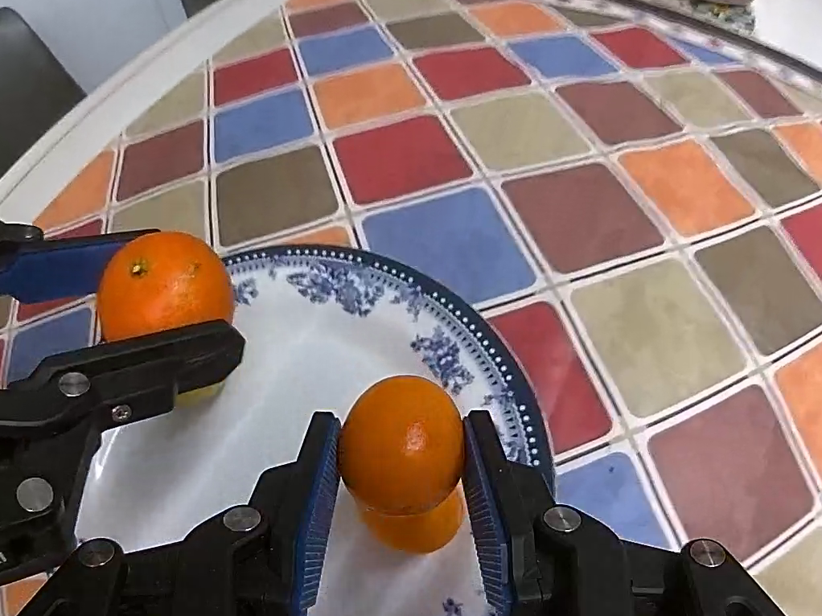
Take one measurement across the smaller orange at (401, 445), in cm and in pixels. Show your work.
Real size ≈ 3.4 cm
Edges: (401, 375), (401, 515)
Apparent size = 515 - 375 = 140 px
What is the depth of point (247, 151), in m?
0.30
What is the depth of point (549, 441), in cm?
17.8
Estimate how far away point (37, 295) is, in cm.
12.0
